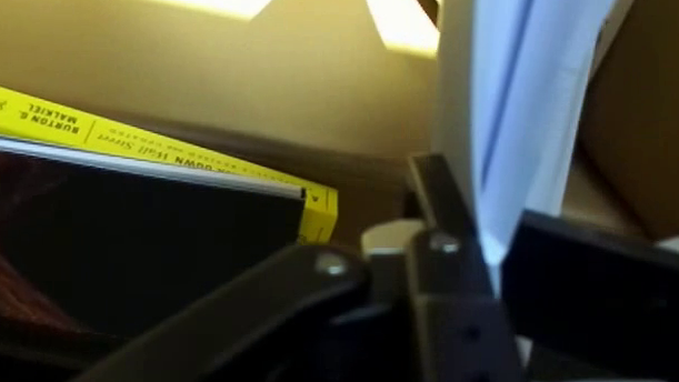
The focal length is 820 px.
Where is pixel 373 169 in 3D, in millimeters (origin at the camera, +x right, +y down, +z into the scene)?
(20, -13, 482)

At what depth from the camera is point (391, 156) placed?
1.610ft

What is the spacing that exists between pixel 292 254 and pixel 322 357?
0.051 feet

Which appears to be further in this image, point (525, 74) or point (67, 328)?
point (67, 328)

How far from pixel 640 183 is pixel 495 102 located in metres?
0.373

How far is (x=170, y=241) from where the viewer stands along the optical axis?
1.497 feet

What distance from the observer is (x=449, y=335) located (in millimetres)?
99

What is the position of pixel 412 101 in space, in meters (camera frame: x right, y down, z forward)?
(0.048, -0.059, 0.537)

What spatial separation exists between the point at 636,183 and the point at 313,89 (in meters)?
0.203

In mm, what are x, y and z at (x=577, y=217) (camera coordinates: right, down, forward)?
(142, 15, 498)

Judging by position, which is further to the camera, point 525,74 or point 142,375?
point 525,74

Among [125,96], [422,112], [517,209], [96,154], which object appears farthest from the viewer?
[422,112]

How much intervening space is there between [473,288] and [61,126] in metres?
0.363

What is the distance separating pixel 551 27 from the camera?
133 mm

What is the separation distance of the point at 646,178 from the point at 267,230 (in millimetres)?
218

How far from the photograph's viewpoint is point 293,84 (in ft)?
1.717

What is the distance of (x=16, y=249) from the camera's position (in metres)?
0.464

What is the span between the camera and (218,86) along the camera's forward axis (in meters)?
0.506

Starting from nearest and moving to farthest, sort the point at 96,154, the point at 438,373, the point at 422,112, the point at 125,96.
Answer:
the point at 438,373 < the point at 96,154 < the point at 125,96 < the point at 422,112

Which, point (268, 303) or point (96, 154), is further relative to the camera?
point (96, 154)

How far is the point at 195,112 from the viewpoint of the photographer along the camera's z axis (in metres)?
0.481

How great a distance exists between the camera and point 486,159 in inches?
5.46

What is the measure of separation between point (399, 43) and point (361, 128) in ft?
0.358
